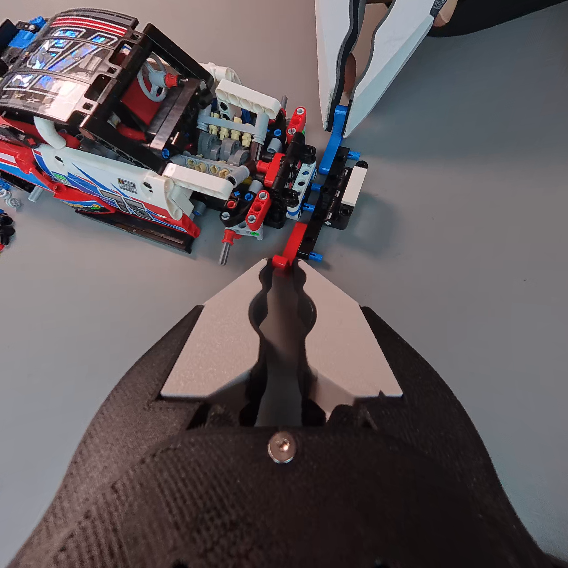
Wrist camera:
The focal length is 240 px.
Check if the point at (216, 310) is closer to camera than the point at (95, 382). yes
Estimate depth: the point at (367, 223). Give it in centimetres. 15.9 centimetres.
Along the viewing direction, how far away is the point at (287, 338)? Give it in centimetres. Looks like 14.6 centimetres.
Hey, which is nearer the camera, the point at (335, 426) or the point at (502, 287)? Pretty sure it's the point at (335, 426).
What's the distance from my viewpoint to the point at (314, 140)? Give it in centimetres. It's roughly 18.0 centimetres from the lens.
